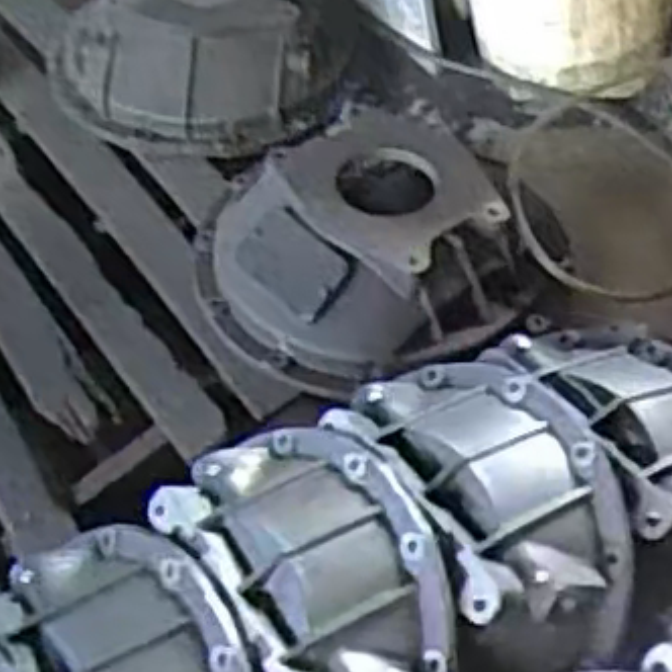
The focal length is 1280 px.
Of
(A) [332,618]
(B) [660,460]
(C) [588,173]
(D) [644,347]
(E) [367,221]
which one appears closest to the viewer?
(A) [332,618]

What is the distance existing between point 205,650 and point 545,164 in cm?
92.0

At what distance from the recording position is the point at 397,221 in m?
1.48

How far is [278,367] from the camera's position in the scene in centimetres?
147.3

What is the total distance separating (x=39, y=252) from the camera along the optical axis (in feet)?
5.47

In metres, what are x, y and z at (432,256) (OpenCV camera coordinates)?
(0.109, -0.090, 1.447)

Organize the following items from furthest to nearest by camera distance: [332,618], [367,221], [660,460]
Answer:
[367,221] → [660,460] → [332,618]

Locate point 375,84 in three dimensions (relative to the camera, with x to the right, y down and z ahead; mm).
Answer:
(58, -363, 1864)

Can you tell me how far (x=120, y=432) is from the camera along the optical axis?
1.53m

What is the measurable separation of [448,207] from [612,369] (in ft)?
1.10

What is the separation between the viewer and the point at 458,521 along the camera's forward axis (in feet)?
3.63

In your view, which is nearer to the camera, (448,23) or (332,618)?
(332,618)

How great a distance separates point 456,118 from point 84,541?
935 millimetres

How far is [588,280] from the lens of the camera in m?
1.53

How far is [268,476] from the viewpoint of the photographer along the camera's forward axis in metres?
1.17

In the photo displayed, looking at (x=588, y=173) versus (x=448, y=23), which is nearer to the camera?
(x=588, y=173)

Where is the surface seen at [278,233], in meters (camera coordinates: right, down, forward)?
(-0.066, -0.118, 1.504)

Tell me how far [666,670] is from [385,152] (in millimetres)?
782

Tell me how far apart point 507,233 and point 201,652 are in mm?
659

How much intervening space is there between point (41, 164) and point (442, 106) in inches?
22.31

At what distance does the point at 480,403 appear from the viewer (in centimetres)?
120.3

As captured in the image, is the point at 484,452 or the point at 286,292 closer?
the point at 484,452

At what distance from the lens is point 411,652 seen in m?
1.05
